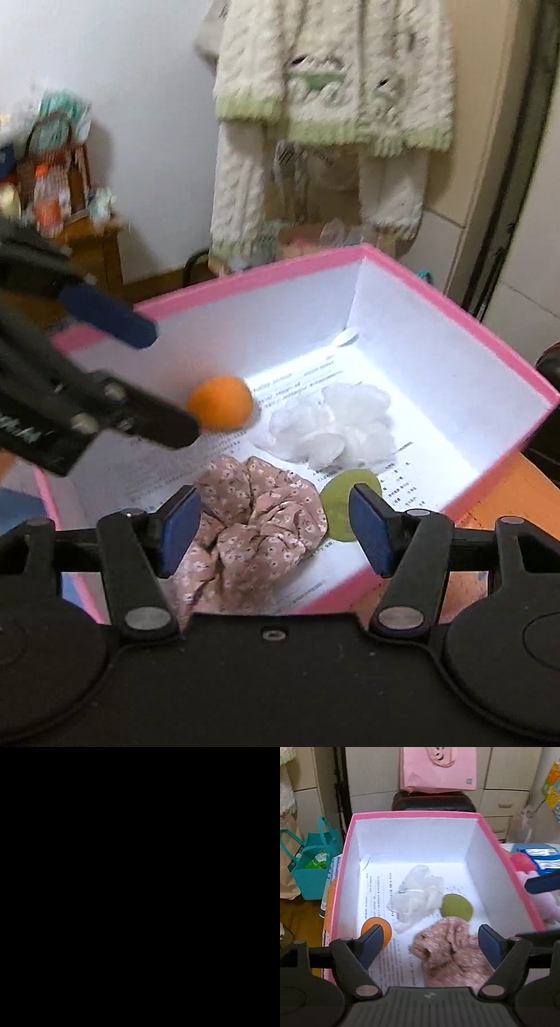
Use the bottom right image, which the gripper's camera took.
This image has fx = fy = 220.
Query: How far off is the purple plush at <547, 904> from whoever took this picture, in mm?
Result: It's roughly 304mm from the lens.
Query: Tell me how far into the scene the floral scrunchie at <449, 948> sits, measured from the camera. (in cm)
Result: Somewhere near 25.1cm.
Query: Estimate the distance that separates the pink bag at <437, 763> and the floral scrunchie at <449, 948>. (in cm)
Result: My estimate is 78.4cm.
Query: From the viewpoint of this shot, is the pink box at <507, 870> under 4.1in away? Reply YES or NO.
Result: NO
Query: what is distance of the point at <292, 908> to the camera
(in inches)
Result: Looks like 42.1in.
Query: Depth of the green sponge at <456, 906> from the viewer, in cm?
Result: The depth is 30.3cm.
